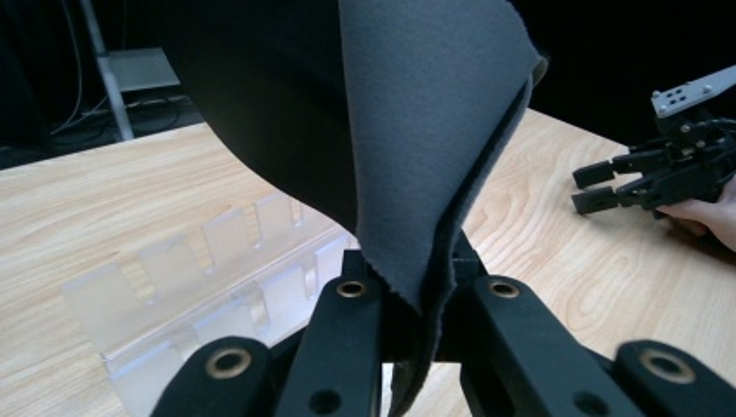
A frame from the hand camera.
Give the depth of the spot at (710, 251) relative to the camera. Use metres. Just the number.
0.420
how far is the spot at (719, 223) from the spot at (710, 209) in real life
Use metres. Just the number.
0.016
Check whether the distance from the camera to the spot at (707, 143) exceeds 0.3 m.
Yes
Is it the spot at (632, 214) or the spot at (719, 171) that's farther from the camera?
spot at (632, 214)
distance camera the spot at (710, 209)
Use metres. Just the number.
0.371
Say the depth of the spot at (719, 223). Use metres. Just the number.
0.369
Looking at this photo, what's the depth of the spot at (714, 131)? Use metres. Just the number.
0.346
